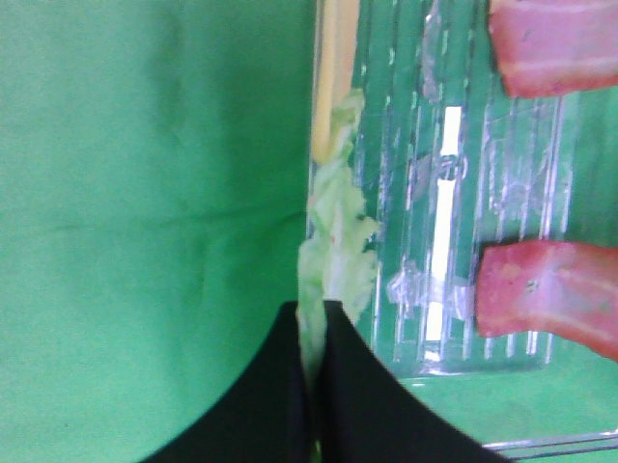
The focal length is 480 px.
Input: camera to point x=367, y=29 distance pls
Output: 188 mm
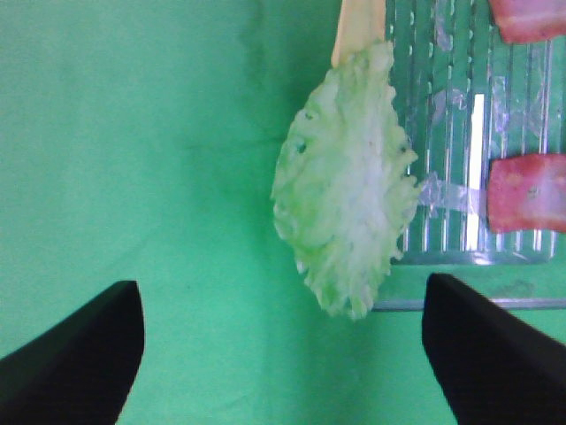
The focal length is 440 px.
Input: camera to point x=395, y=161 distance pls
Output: 232 mm
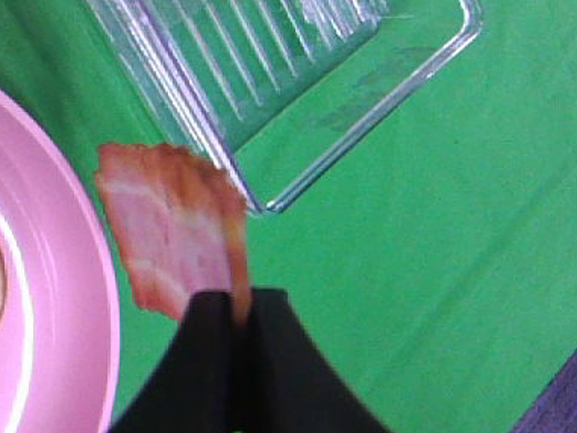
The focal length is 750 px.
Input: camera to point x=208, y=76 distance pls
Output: 285 mm
